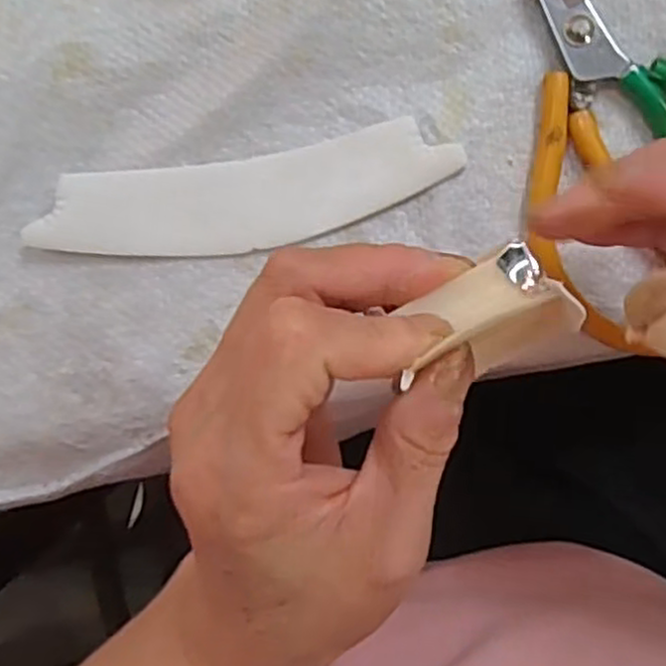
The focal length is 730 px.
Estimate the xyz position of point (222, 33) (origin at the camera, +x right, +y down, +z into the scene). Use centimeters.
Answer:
(-4.1, -11.5, 27.6)

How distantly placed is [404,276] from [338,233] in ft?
0.312

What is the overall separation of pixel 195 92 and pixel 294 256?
13.2 cm

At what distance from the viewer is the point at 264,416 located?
160mm

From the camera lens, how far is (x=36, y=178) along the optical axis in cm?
28.9

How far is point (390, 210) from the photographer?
0.270 metres

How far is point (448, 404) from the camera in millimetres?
182

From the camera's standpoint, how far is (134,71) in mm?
279

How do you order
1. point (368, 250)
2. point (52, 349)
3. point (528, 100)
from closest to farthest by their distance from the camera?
1. point (368, 250)
2. point (528, 100)
3. point (52, 349)

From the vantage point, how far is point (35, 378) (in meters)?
0.291

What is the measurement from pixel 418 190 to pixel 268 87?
68 mm

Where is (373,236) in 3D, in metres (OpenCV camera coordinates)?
(0.016, -0.037, 0.274)

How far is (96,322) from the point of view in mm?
288

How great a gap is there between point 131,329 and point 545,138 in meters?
0.168

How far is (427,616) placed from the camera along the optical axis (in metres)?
0.272

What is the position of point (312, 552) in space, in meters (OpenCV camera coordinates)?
(-0.003, 0.050, 0.180)

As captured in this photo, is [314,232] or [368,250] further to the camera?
[314,232]

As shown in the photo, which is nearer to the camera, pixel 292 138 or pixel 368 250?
pixel 368 250

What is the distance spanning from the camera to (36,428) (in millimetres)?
295

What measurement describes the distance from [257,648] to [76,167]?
7.23 inches

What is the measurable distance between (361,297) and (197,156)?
12.8 centimetres

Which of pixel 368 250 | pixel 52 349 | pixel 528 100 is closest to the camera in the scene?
pixel 368 250
